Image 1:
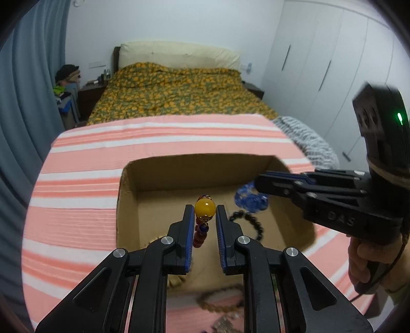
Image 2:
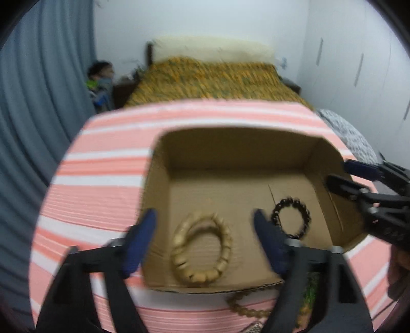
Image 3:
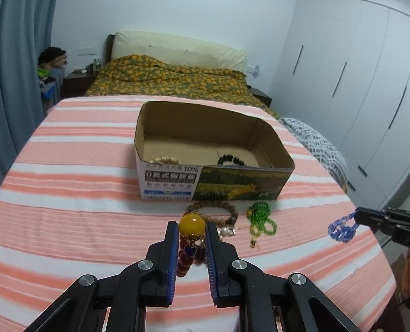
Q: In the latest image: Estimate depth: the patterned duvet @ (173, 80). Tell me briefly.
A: Somewhere near 188 cm.
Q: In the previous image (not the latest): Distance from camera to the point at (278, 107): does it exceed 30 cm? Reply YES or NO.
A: YES.
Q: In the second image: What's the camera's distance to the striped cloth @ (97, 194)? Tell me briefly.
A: Maybe 24 cm.
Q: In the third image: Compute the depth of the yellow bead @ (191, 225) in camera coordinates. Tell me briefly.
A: The depth is 12 cm.
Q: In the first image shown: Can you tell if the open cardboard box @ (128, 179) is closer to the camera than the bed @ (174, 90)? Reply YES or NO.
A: YES.
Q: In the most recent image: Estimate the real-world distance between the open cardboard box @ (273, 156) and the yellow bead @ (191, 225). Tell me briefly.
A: Roughly 36 cm in a straight line.
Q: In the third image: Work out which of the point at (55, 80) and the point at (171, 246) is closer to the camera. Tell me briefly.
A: The point at (171, 246) is closer.
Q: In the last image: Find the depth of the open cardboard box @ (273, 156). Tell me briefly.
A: It's roughly 43 cm from the lens.
